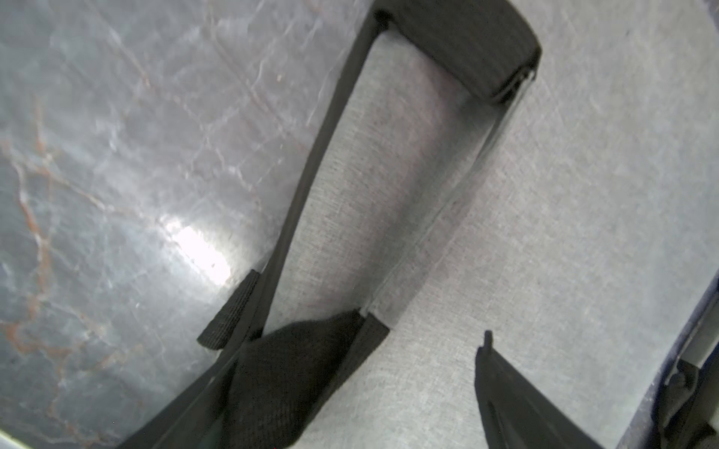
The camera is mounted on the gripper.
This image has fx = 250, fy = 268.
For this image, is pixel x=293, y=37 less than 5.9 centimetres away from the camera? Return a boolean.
false
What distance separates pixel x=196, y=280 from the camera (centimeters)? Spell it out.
thirteen centimetres
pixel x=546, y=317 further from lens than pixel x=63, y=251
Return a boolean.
true
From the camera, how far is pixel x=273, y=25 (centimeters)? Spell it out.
twelve centimetres
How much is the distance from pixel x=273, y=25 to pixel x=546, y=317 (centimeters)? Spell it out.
twenty-two centimetres
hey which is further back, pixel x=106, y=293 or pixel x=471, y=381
pixel x=471, y=381
